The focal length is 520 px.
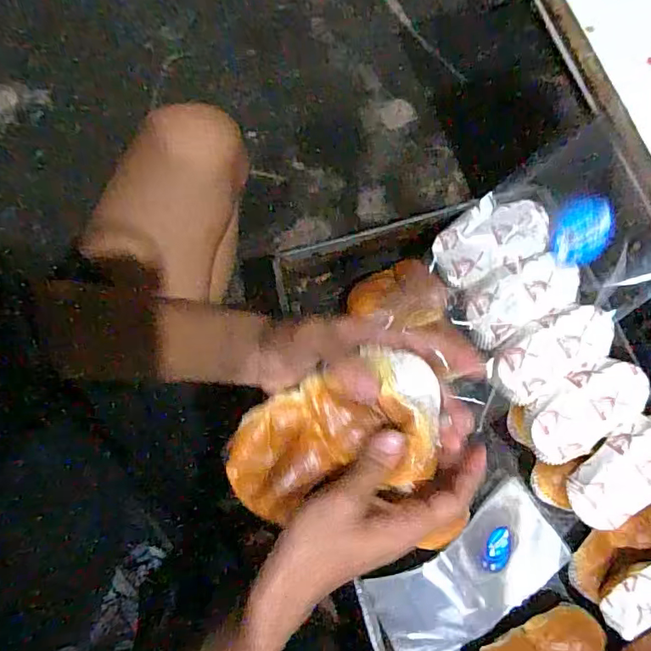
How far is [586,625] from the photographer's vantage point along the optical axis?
487 mm

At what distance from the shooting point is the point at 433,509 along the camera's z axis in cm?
27.4

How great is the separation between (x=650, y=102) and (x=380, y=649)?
679 millimetres

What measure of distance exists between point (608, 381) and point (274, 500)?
1.299ft

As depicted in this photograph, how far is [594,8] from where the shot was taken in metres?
0.624

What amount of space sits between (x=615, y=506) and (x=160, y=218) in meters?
0.538

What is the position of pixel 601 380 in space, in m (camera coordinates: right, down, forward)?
(0.298, 0.059, 0.526)

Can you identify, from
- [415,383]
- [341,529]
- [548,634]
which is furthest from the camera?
[548,634]

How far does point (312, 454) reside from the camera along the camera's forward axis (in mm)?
313

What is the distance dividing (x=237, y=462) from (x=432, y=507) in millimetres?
127

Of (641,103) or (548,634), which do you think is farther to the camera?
(641,103)

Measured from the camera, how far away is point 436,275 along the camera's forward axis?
1.990ft

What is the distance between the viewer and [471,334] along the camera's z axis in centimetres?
58.0

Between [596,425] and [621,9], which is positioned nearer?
[596,425]

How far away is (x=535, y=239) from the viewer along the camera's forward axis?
58.8 centimetres

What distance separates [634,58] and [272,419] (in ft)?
1.984

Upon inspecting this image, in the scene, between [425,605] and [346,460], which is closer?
[346,460]

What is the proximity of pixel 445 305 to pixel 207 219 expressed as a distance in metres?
0.275

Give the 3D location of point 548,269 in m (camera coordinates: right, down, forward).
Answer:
(0.254, -0.063, 0.570)

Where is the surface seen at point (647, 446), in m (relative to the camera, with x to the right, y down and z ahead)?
(0.335, 0.126, 0.497)

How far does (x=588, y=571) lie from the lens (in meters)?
0.522

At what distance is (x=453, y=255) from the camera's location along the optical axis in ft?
1.976

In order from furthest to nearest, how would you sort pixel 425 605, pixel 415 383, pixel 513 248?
pixel 513 248
pixel 425 605
pixel 415 383
